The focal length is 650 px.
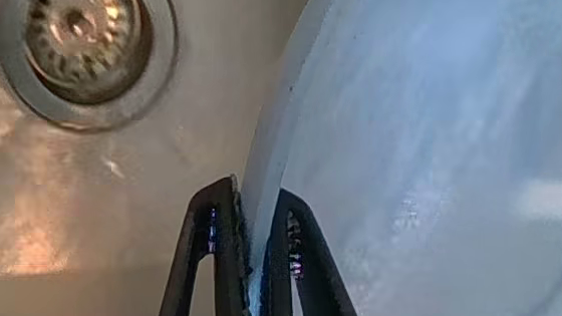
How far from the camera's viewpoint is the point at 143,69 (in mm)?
434

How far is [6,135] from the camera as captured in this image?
1.275 feet

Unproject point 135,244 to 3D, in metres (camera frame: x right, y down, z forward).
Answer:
(-0.100, 0.060, 0.441)

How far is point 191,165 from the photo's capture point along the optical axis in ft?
1.507

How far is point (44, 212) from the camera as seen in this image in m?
0.405

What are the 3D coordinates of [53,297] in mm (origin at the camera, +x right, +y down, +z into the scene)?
(-151, 92, 412)

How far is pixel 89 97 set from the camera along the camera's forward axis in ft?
1.364

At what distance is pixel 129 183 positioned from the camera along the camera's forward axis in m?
0.436

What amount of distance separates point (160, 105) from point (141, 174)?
4.8 centimetres

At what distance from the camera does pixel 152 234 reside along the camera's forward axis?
44.7 centimetres

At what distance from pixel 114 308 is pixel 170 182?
0.317ft

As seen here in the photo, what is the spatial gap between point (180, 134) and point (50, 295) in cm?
14.1

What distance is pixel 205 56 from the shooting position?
459mm

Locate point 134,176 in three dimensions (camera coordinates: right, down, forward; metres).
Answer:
(-0.099, 0.012, 0.438)

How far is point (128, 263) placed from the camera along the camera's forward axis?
43.9cm
